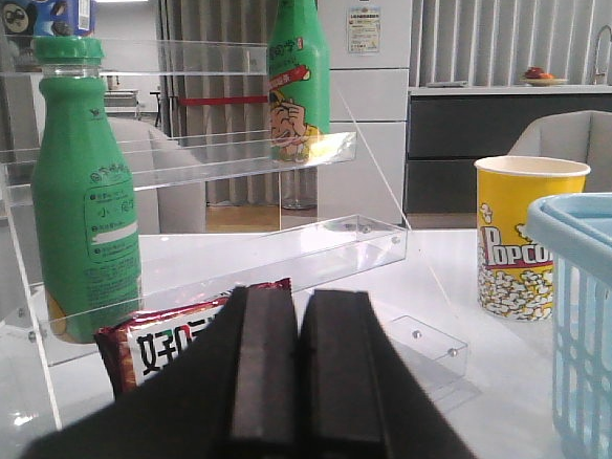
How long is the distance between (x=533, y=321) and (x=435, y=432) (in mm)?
595

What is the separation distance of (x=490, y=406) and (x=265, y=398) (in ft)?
1.428

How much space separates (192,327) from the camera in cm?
34.2

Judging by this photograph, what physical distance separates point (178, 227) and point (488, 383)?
134.1 cm

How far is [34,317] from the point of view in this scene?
32.4 centimetres

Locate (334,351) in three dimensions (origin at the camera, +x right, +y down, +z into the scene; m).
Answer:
(0.005, 0.021, 0.089)

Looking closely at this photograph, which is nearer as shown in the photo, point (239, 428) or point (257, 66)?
point (239, 428)

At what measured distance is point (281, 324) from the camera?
0.332 ft

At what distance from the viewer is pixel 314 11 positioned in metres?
0.492

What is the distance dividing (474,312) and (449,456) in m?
0.600

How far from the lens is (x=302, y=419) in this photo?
0.076 metres

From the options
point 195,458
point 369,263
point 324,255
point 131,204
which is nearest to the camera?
point 195,458

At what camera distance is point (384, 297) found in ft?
2.238

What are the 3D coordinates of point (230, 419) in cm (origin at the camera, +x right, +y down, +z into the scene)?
(-1.1, 2.6, 7.3)

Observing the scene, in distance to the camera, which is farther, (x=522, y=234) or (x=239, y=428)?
(x=522, y=234)

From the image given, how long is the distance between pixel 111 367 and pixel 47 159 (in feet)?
0.449

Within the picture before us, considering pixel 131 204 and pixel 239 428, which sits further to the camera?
pixel 131 204

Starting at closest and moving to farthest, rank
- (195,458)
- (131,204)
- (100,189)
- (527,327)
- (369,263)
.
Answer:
(195,458) → (100,189) → (131,204) → (369,263) → (527,327)

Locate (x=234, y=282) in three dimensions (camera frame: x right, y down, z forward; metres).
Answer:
(-0.054, 0.040, 0.391)

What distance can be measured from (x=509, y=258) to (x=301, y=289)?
0.279m

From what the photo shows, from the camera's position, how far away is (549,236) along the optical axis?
0.338 m

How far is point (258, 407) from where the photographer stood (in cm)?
7.7

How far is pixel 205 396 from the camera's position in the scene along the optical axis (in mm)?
75
